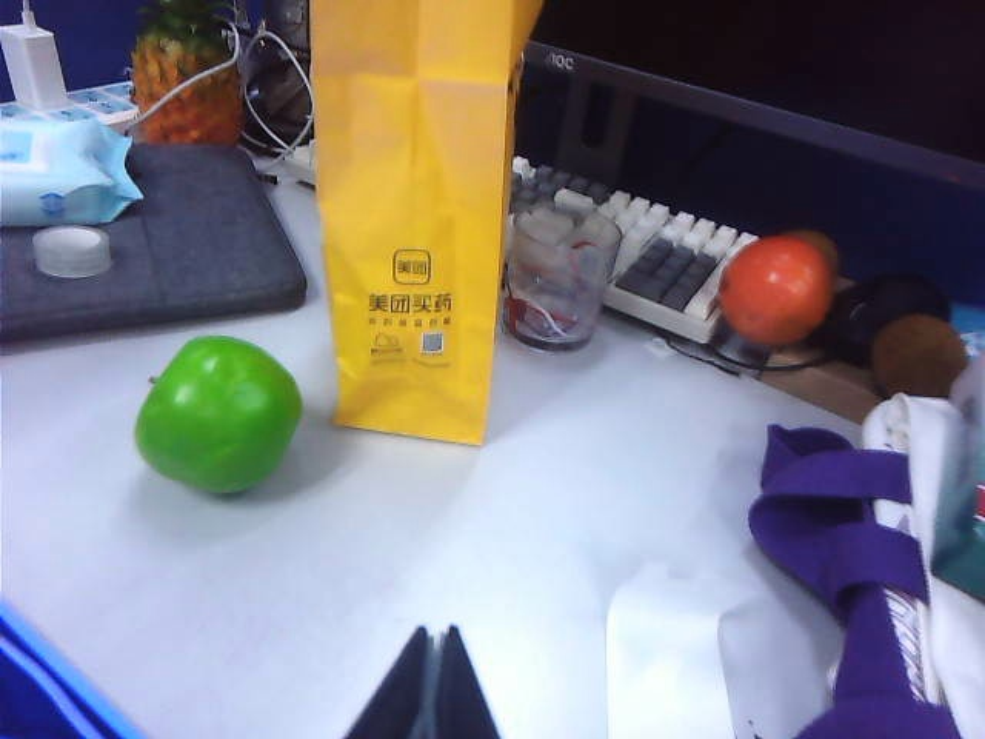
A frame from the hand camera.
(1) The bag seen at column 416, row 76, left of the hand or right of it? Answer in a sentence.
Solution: Compared with the jaws, the bag seen at column 416, row 76 is off to the left.
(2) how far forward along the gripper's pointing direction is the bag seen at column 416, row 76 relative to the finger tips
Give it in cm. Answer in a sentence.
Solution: In the gripper's forward direction, the gap from the tips to the bag seen at column 416, row 76 measures 26.5 cm.
